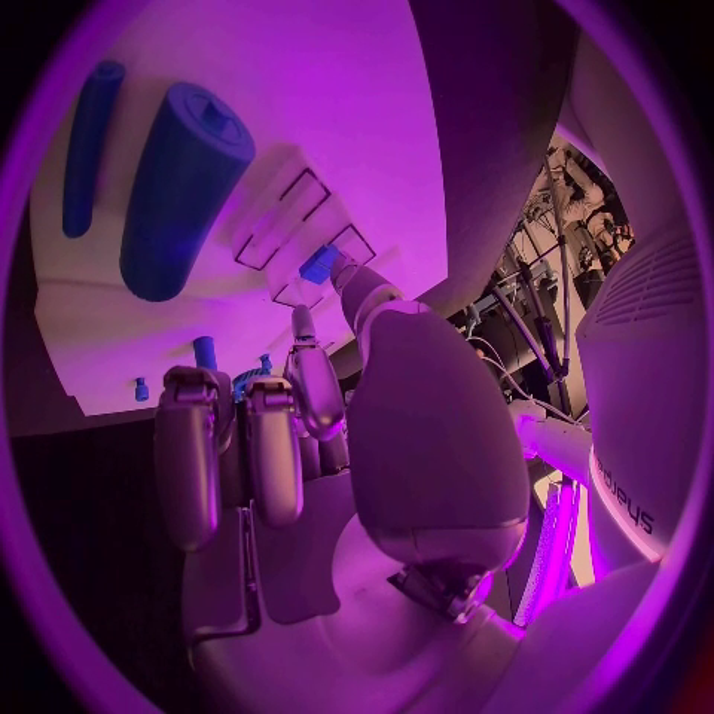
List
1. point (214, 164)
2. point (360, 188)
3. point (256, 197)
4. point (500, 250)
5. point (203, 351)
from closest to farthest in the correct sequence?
point (214, 164)
point (256, 197)
point (360, 188)
point (203, 351)
point (500, 250)

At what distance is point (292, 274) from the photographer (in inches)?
4.54

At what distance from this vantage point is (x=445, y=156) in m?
0.097

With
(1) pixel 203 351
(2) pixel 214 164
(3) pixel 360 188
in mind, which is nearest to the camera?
(2) pixel 214 164

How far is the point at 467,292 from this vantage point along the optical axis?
0.438 meters

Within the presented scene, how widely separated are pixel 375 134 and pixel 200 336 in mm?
176

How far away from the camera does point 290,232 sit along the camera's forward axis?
0.097 meters

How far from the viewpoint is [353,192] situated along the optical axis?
0.339ft

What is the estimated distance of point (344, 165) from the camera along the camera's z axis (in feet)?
0.283

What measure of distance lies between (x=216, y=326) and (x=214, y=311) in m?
0.019

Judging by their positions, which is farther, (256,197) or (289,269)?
(289,269)

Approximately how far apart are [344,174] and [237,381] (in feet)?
0.860

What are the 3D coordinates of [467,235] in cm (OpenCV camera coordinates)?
(13.8, -11.5, 19.9)

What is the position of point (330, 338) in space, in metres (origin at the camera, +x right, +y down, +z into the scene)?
(-0.030, -0.020, 0.282)

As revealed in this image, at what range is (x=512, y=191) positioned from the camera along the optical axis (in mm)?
144

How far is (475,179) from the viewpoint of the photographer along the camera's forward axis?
0.121 metres

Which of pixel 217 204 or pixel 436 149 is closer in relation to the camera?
pixel 217 204

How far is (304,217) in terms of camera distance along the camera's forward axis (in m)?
0.091

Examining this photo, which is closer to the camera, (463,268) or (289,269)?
(289,269)

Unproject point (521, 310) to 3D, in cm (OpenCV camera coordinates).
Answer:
(109.2, -23.8, 100.7)

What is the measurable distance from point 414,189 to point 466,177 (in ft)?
0.167

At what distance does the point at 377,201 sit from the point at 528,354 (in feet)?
4.664

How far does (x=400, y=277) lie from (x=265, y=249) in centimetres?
16.4
